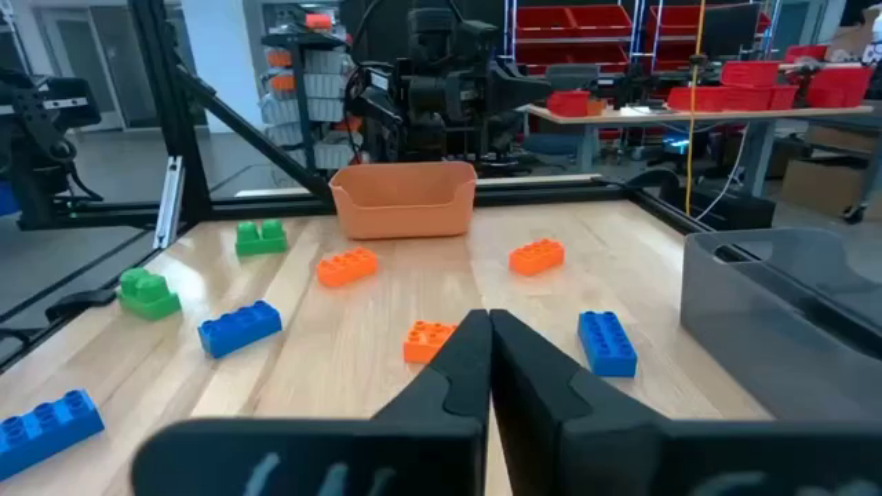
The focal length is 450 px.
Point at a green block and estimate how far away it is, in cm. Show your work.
Position in the image: (148, 301)
Endpoints: (120, 281), (178, 310)
Span in the image = √((178 − 120)² + (310 − 281)²) = 65 px
Real span ≈ 6.3 cm
Distance from the camera = focal length × real span ÷ span in the image = 450 × 6.3 ÷ 65 = 43.6 cm
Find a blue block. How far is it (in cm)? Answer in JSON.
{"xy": [42, 433], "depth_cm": 28.3}
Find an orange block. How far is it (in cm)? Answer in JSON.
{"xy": [538, 255], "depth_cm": 51.5}
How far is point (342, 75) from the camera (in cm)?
245.5
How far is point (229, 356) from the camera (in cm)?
38.5
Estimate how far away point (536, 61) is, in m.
3.65
